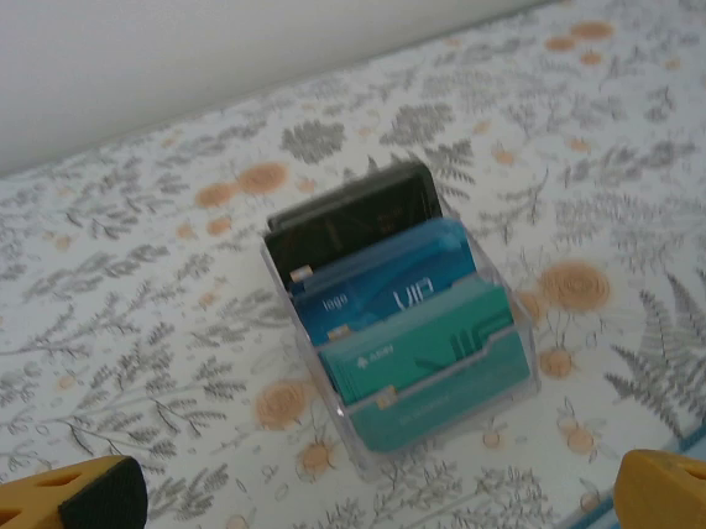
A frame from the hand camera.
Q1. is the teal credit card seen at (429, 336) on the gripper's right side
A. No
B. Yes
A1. B

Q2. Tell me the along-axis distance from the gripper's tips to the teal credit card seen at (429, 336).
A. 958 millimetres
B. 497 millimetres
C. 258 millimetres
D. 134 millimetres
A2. D

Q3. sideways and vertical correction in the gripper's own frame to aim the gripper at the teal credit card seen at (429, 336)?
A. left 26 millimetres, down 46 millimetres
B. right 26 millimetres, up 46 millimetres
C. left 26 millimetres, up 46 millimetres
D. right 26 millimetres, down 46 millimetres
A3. D

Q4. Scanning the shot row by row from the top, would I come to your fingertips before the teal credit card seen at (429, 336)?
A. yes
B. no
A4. B

